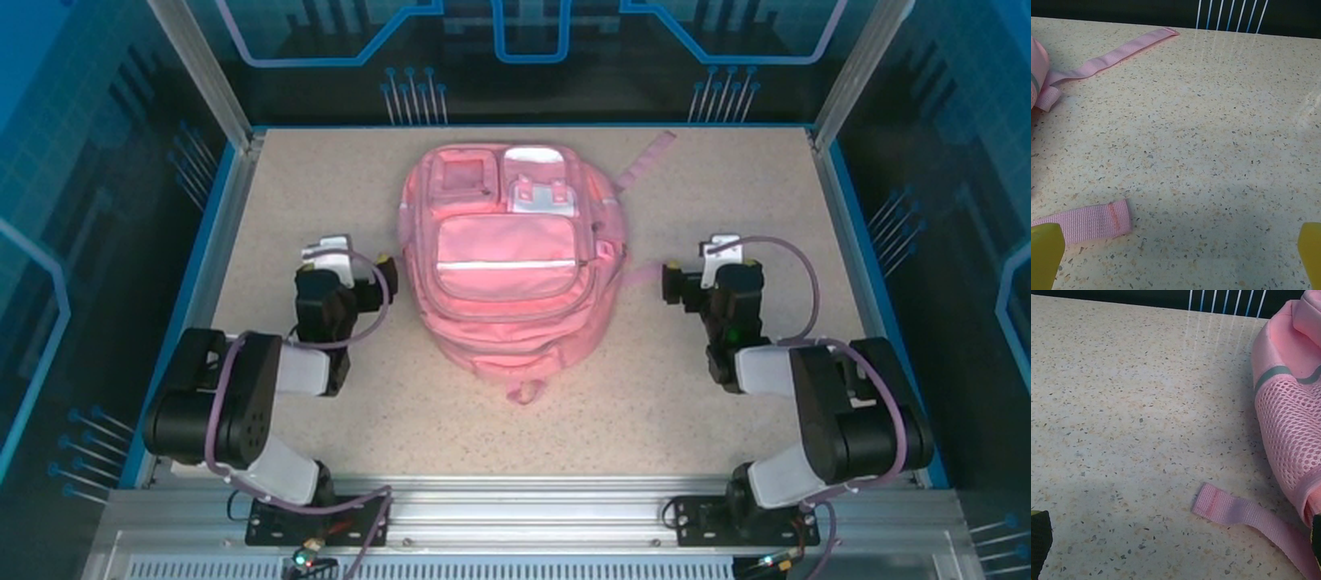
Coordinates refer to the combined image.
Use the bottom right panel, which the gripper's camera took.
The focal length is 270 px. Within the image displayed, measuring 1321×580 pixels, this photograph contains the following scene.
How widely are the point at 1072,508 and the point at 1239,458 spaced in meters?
0.131

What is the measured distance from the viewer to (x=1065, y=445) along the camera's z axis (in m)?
0.214

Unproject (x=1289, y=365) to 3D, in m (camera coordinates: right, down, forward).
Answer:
(0.085, -0.052, 0.197)

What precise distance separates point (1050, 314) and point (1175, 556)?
0.358 metres

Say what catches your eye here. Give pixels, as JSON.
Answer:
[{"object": "mesh side pocket", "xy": [1305, 442]}]

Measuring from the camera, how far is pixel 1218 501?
0.190m

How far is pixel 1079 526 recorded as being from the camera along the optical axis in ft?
0.561

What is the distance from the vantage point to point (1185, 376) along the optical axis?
287mm

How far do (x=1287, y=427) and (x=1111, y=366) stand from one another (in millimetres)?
201

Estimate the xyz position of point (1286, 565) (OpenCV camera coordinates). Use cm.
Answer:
(6.8, 8.0, 16.5)

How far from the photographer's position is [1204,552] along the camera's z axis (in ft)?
0.545

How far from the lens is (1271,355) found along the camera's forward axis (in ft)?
0.650

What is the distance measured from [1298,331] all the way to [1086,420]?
0.643 ft

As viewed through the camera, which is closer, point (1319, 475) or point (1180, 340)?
point (1319, 475)

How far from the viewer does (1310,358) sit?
198 millimetres

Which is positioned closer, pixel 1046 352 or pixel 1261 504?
pixel 1261 504

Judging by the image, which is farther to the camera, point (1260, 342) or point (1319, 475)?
point (1260, 342)

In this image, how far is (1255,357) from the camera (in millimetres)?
220
